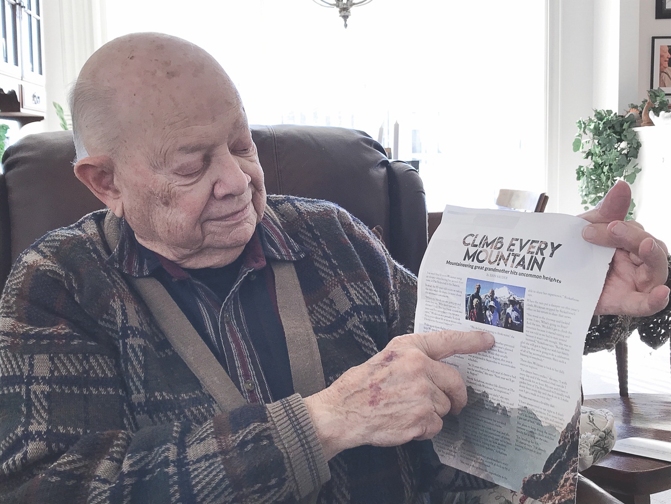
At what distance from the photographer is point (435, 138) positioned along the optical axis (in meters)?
5.13

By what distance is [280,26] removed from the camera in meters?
4.89

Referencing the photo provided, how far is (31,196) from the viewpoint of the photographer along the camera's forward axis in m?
1.14

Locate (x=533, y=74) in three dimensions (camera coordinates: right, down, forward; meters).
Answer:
(1.73, -1.55, 5.12)

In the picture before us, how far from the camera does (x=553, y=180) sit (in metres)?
5.13

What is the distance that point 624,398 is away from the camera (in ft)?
5.36

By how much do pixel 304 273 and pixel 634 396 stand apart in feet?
3.85

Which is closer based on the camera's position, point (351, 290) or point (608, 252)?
point (608, 252)

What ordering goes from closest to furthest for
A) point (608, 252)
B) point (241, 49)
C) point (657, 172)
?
point (608, 252)
point (657, 172)
point (241, 49)

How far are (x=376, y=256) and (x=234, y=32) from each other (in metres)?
4.25

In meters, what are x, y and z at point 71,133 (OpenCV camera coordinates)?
(-0.54, -0.24, 1.20)

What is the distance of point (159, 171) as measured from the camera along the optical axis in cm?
88

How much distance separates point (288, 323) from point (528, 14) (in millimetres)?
4968

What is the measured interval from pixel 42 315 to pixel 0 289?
0.42m

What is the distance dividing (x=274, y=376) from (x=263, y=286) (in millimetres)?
150

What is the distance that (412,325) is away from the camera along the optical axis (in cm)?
104

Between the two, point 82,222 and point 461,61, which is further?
point 461,61

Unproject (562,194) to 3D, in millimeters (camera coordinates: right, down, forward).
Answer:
(1976, -498, 5094)

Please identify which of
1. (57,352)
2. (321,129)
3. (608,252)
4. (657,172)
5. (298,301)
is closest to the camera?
(608,252)

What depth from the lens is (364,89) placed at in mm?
4977

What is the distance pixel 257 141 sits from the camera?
1.27 meters

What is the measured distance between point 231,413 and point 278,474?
99mm

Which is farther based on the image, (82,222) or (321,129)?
(321,129)
